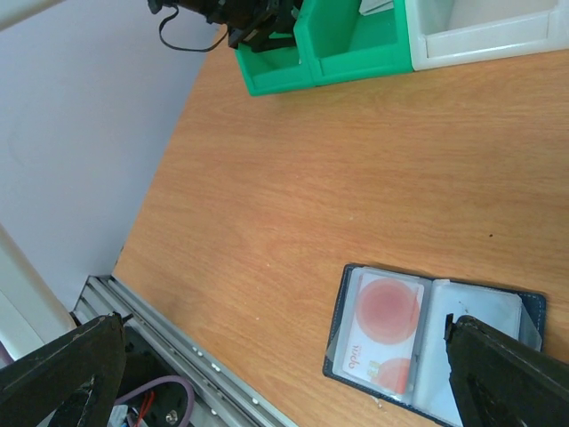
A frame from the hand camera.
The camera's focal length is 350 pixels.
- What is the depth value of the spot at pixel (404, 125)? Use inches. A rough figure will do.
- The camera sees the spot at pixel (404, 125) at a depth of 14 inches.
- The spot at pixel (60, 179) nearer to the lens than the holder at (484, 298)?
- no
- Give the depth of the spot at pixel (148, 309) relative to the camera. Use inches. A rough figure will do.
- Relative to the camera, the spot at pixel (148, 309) sits at a depth of 21 inches.
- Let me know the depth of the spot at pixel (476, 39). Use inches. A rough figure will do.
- The scene depth at the spot at pixel (476, 39) is 12 inches.
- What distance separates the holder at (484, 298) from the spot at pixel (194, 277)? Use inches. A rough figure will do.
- The holder at (484, 298) and the spot at pixel (194, 277) are 14 inches apart.
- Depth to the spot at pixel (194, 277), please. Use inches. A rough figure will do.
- The spot at pixel (194, 277) has a depth from the camera of 19 inches.
